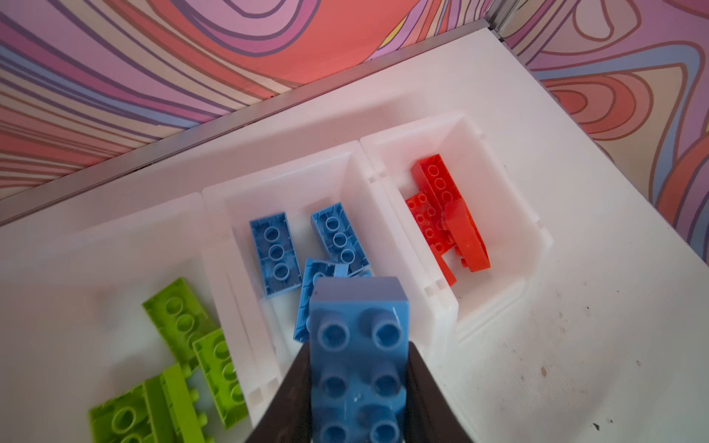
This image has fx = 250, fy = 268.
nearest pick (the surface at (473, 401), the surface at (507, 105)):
The surface at (473, 401).
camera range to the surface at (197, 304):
0.198 metres.
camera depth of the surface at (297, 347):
0.212 metres.
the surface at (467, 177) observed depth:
0.261 metres.
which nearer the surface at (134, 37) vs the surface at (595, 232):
The surface at (134, 37).
